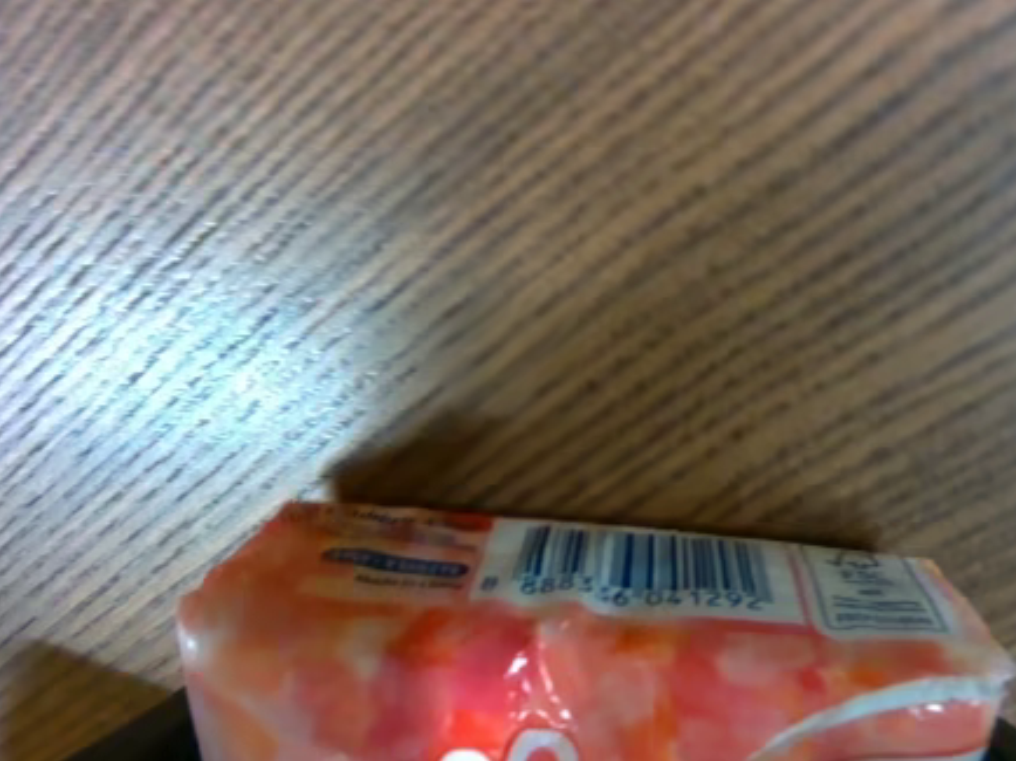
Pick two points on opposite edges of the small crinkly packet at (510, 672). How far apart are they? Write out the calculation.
Real size ≈ 7.4 cm
Opposite edges: (186, 672), (1012, 672)
Size in the image = 1012 - 186 = 826 px
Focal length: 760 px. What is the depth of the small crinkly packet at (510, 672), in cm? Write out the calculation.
Distance = focal length * real size / size in the image = 760 * 7.4 / 826 = 6.8 cm
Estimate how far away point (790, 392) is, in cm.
8.2
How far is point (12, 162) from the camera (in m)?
0.082
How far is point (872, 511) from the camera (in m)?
0.086
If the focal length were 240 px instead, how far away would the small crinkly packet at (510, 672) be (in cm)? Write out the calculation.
Distance = focal length * real size / size in the image = 240 * 7.4 / 826 = 2.2 cm
